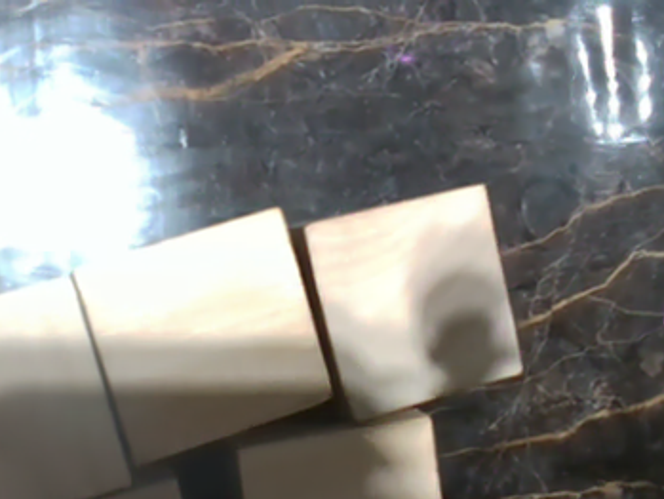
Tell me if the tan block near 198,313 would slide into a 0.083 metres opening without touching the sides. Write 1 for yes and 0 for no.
1
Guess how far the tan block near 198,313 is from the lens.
About 197 millimetres from the camera.
